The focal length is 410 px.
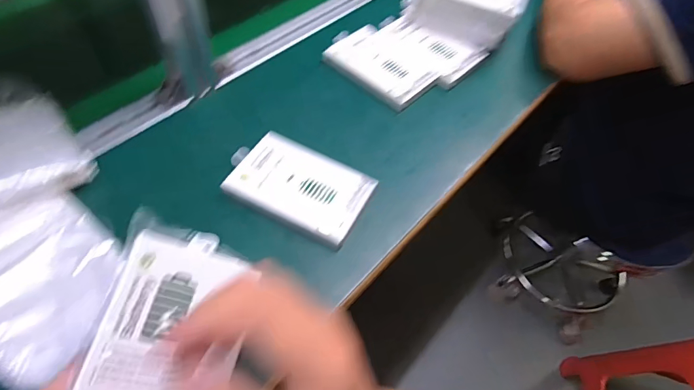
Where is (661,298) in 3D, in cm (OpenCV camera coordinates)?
(100.1, 32.8, 129.3)

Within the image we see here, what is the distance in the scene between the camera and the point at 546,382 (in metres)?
1.069

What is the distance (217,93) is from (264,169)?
142 mm

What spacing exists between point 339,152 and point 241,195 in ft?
0.410

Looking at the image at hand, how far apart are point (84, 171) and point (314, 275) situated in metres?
0.241

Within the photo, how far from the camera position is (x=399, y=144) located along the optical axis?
47.5cm

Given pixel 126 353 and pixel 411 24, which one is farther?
pixel 411 24

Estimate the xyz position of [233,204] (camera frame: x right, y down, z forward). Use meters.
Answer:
(-0.113, 0.009, 0.403)

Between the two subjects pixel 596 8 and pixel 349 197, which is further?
pixel 596 8

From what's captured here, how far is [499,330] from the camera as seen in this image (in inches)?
43.45

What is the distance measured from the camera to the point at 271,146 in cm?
43.4

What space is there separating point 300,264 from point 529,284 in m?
0.865

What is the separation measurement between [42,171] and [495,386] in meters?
1.096

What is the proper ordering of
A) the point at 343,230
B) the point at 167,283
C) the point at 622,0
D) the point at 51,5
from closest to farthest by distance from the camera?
1. the point at 167,283
2. the point at 343,230
3. the point at 622,0
4. the point at 51,5

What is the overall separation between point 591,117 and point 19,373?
34.32 inches

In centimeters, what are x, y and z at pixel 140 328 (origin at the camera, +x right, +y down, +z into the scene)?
(-11.1, 7.1, 21.8)

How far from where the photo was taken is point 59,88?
0.613 m

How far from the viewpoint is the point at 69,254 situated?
351mm

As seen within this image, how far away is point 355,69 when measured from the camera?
0.513m

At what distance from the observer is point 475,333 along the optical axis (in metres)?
1.069

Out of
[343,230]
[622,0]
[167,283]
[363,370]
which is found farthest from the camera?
[622,0]

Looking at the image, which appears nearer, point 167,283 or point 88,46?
point 167,283

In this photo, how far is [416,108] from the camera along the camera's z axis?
1.619ft
